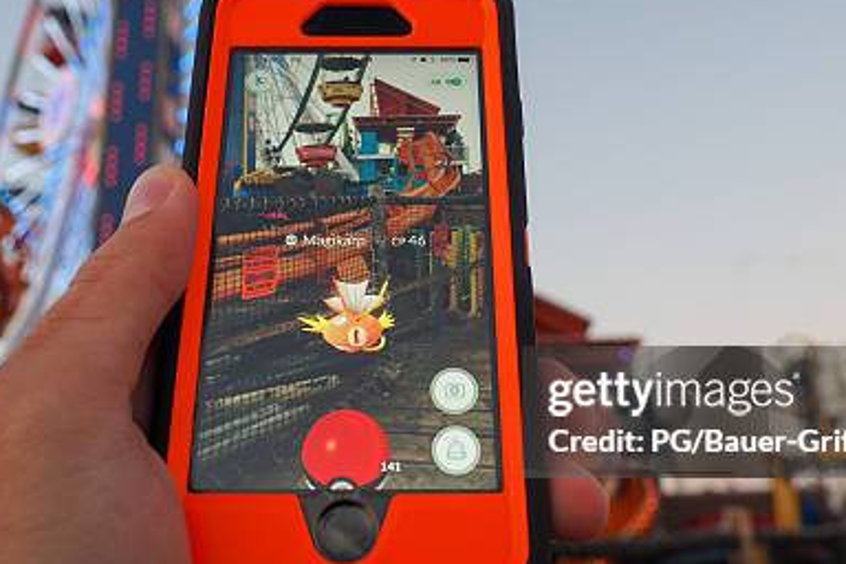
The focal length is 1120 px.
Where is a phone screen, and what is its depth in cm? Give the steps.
Pixel: (349, 280)
Edge pixels: (340, 487), (358, 56)
Span in pixels = √((358 − 340)² + (487 − 56)²) = 431 px
Actual span ≈ 9.5 cm
Distance = focal length × actual span ÷ span in pixels = 1120 × 9.5 ÷ 431 = 24.7 cm
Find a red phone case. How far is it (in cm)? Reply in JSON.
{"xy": [410, 521], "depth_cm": 22.3}
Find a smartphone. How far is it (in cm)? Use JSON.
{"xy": [355, 302], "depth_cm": 24.4}
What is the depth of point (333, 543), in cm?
22.0
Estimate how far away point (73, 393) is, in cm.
21.1
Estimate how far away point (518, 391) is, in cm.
23.5
